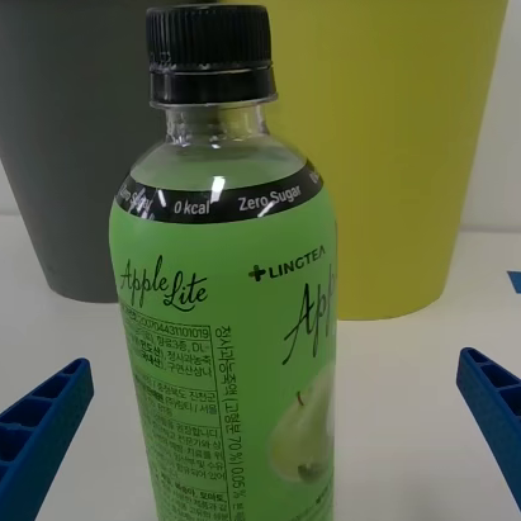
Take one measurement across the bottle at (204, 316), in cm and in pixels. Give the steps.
Physical size ~ 5.7 cm
Edges: (122, 316), (336, 316)
Size in the image = 336 - 122 = 214 px
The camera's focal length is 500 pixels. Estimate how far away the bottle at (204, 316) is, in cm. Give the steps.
Depth = focal length * physical size / size in the image = 500 * 5.7 / 214 = 13.3 cm
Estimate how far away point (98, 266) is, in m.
0.381
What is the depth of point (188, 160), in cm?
11.4
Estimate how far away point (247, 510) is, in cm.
14.0
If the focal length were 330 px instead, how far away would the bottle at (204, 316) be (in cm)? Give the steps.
Depth = focal length * physical size / size in the image = 330 * 5.7 / 214 = 8.8 cm
